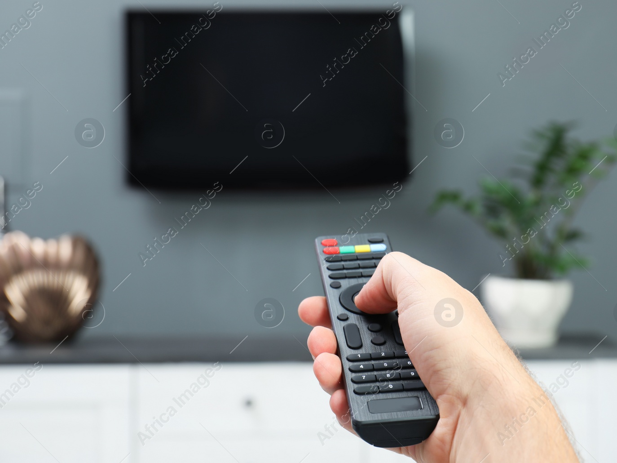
Which one is more distant from the lens: the cabinet drawer at [231, 399] or the black tv screen at [266, 98]? Answer: the black tv screen
Is the gap between the camera and the white ceramic planter at [526, 308] smaller than 3 m? Answer: yes
Which one is more in the foreground, the spot at [6, 307] or the spot at [203, 156]? Answer: the spot at [6, 307]
How far is it from the black tv screen at [266, 98] over to the white ceramic planter at [526, 308]? Answer: 0.9 m
Camera-to-spot at [191, 62] range? Answer: 1.7 m
